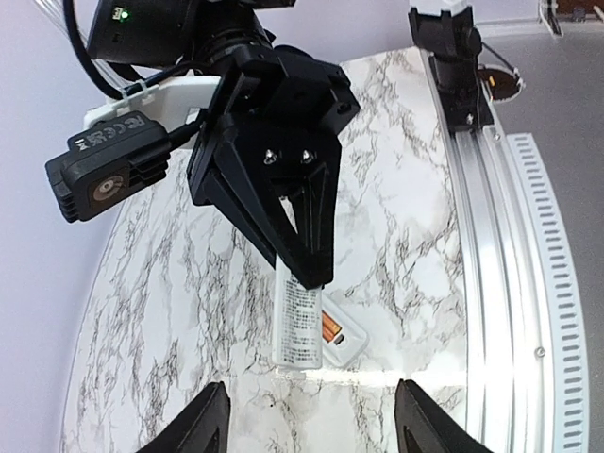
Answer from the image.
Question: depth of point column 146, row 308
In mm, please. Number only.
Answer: 483

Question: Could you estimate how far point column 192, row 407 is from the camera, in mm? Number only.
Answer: 74

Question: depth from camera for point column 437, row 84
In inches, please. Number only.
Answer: 17.1

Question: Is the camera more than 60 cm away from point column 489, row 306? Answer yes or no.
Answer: no

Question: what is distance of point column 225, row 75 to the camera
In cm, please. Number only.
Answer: 13.4

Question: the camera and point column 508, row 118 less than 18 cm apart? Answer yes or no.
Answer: no

